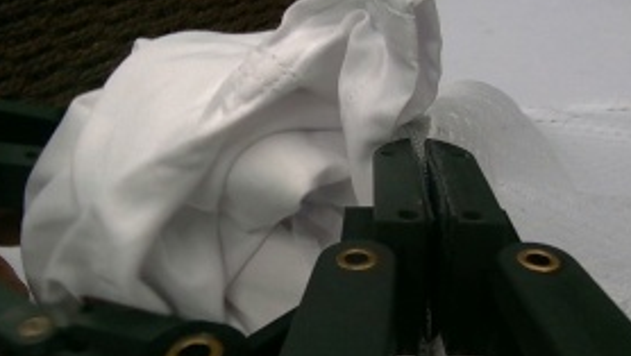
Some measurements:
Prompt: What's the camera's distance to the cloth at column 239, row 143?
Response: 11.6 cm

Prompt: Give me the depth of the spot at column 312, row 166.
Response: 12.0 cm

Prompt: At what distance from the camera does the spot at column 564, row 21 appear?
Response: 35.7 cm

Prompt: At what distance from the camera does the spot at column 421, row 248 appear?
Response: 7.8 cm

